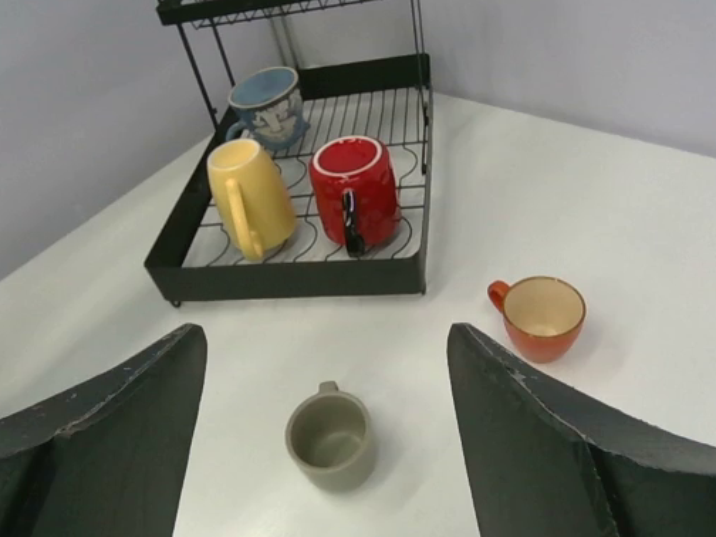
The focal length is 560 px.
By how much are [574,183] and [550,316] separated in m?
0.212

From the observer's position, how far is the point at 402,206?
639mm

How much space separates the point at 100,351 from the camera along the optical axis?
0.591 meters

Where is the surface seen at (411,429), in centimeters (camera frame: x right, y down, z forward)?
(4.3, 13.2, 46.0)

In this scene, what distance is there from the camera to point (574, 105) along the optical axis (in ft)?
2.286

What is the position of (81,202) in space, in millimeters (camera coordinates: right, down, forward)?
(-416, -99, 818)

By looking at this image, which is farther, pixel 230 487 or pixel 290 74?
pixel 290 74

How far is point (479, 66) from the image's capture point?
753 millimetres

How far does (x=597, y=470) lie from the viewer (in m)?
0.068

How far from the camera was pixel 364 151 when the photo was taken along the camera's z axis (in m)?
0.557

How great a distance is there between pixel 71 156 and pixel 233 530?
23.48 inches

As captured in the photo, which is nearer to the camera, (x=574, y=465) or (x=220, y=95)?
(x=574, y=465)

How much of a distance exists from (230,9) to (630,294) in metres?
0.479

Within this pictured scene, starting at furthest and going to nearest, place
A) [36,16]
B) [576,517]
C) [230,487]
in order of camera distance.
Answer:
[36,16], [230,487], [576,517]

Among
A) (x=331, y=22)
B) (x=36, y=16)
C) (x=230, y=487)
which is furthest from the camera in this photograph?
(x=331, y=22)

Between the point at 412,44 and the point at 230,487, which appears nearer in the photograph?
the point at 230,487

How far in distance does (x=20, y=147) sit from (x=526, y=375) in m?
0.807

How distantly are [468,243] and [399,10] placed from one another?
39.1cm

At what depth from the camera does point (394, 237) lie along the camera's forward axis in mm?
606

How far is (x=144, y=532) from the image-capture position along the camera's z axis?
0.100 m

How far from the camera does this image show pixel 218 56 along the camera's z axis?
0.896 m

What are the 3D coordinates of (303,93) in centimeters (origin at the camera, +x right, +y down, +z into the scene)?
(-8.3, -26.6, 83.5)

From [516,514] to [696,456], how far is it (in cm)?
3.7
